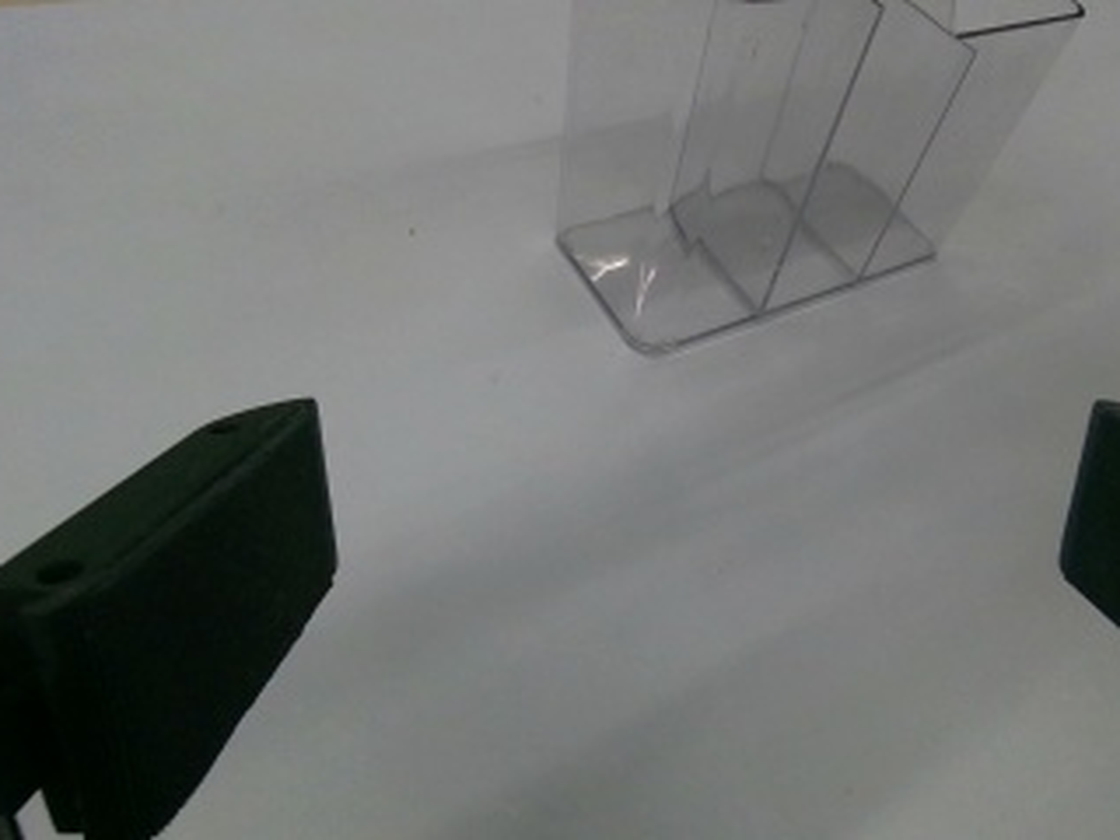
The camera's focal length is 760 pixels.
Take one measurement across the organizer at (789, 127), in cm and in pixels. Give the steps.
Real size ≈ 13.2 cm
Edges: (561, 176), (981, 176)
Size in pixels = 981 − 561 = 420 px
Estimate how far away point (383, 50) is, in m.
0.290
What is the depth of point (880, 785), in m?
0.159
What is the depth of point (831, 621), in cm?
18.0
